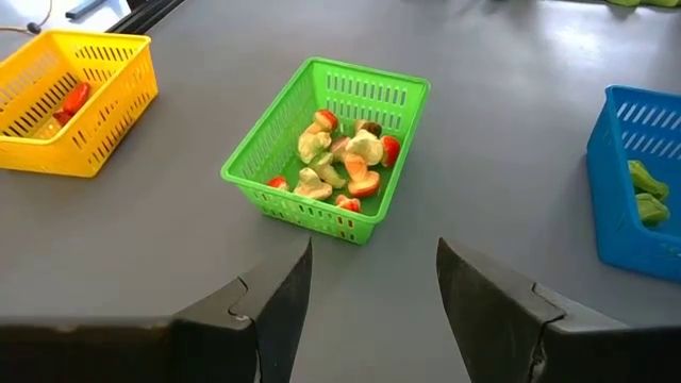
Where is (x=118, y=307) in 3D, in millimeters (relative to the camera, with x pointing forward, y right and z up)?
(232, -153, -77)

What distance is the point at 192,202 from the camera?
0.934 ft

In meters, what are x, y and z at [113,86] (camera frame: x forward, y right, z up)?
(0.296, -0.200, 0.094)

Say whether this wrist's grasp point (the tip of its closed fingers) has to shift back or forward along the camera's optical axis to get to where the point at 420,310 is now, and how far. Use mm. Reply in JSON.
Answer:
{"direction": "forward", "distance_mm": 120}

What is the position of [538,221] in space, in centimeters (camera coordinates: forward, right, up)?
(27.1, 15.4, -2.1)

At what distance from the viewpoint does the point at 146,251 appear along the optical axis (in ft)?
0.847

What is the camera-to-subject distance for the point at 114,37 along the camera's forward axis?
33.7 centimetres

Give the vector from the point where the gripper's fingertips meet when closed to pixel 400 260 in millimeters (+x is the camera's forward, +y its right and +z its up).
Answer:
(142, 31, -28)

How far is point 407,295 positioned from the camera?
0.773ft

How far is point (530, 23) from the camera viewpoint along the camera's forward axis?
457mm

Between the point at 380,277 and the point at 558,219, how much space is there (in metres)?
0.152

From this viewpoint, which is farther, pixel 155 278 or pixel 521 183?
pixel 521 183

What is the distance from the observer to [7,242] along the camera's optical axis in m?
0.264

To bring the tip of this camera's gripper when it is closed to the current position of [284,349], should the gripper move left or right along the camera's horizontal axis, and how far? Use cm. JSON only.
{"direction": "left", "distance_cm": 2.3}

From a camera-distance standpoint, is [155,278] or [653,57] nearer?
[155,278]

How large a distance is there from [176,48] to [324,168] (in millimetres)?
298

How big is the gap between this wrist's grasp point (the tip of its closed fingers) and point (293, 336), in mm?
37

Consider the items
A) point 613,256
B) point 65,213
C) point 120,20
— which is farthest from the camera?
point 120,20

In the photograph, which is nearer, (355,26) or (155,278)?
(155,278)

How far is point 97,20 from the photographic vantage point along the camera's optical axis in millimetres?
2247

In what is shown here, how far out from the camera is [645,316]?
8.86 inches

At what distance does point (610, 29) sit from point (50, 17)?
10.115 feet

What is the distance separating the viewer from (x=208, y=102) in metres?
0.365

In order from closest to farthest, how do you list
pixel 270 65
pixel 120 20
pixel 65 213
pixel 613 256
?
pixel 613 256 → pixel 65 213 → pixel 270 65 → pixel 120 20

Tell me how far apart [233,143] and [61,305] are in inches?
7.09

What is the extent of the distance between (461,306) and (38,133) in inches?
16.46

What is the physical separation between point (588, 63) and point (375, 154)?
1.036ft
